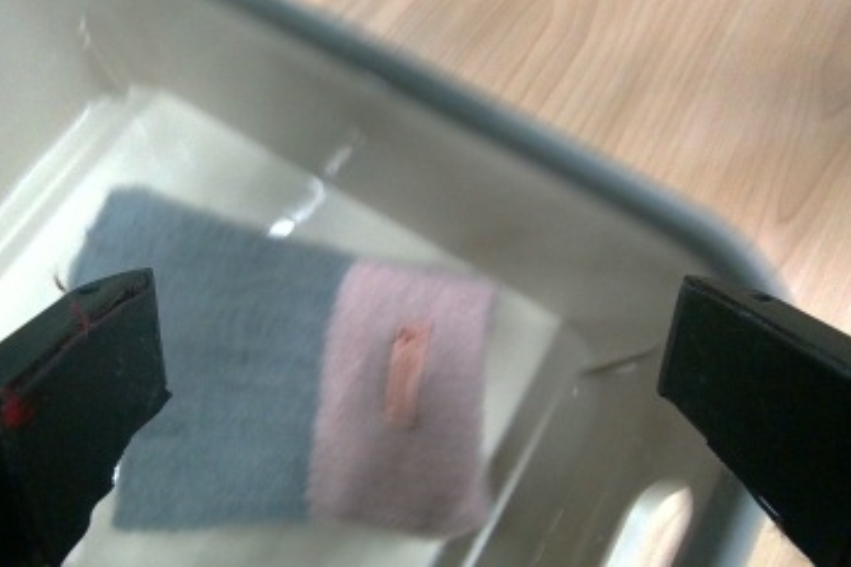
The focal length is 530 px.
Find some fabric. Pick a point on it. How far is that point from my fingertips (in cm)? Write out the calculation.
Where the fingertips would meet: at (410, 305), depth ≈ 11.2 cm
Fabric: at (271, 444), depth ≈ 16.4 cm
Forward = object depth - fingertip depth = 16.4 - 11.2 = 5.2 cm
Right of the fingertips ≈ -3.8 cm
Down from the fingertips ≈ 4.6 cm
Total distance = sqrt(forward^2 + right^2 + down^2) = sqrt(5.2^2 + (-3.8)^2 + 4.6^2) = 7.9 cm
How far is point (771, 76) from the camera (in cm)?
23.5
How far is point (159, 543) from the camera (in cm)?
18.1
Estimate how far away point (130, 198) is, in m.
0.191
